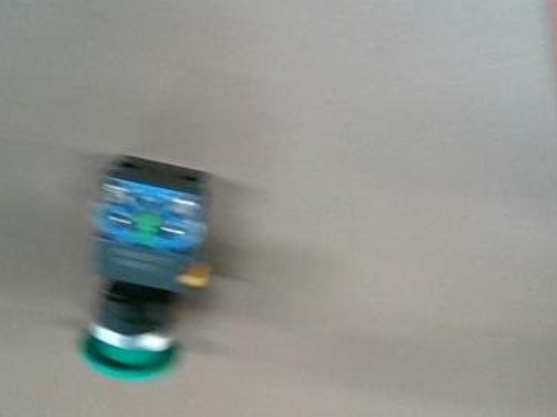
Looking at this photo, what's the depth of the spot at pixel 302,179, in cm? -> 23.6cm, roughly.
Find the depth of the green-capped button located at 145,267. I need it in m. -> Estimated at 0.217m.
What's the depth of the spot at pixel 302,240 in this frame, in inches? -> 9.6in.
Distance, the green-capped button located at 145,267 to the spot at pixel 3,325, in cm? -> It comes to 8.4cm.
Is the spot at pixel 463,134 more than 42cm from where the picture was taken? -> no
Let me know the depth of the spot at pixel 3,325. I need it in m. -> About 0.257m.
